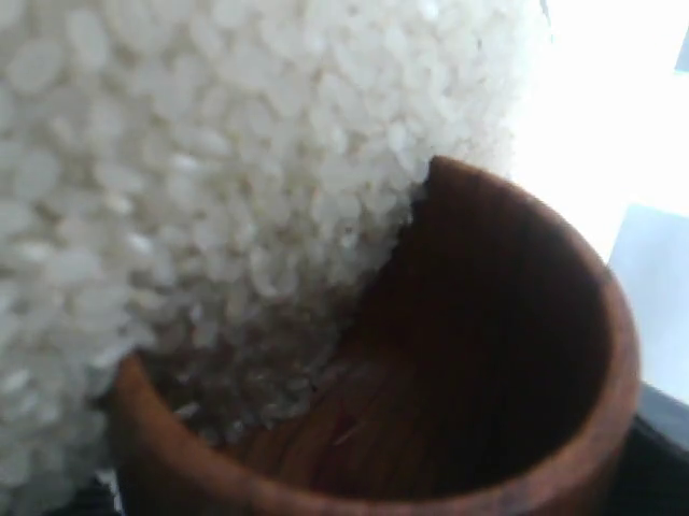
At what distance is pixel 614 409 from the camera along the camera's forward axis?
2.70 inches

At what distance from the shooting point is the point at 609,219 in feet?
0.85

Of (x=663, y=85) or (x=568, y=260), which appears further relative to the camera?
(x=663, y=85)

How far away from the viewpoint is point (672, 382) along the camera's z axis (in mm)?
356

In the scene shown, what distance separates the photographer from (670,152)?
0.29 meters

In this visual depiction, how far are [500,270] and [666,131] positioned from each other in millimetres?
224

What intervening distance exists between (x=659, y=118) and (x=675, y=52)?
0.101 feet

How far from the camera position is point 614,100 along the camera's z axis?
21.9 cm

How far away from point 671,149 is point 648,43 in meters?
0.08

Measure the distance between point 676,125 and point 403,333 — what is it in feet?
0.79

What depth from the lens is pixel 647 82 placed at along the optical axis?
237 millimetres

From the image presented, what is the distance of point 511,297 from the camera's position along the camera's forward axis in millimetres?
104

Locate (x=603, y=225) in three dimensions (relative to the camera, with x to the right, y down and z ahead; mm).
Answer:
(123, -5, 254)

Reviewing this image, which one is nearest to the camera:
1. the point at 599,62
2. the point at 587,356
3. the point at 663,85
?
the point at 587,356

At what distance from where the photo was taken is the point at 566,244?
9.2 centimetres

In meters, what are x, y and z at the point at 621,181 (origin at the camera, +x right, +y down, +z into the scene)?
(0.131, -0.026, 0.253)

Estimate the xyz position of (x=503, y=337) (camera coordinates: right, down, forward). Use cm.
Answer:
(3.2, 2.0, 10.8)

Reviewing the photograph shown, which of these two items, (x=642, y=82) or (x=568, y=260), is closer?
(x=568, y=260)

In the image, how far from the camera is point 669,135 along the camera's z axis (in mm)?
278

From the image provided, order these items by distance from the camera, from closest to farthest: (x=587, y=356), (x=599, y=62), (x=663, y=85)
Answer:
(x=587, y=356), (x=599, y=62), (x=663, y=85)

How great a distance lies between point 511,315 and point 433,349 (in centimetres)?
2.2
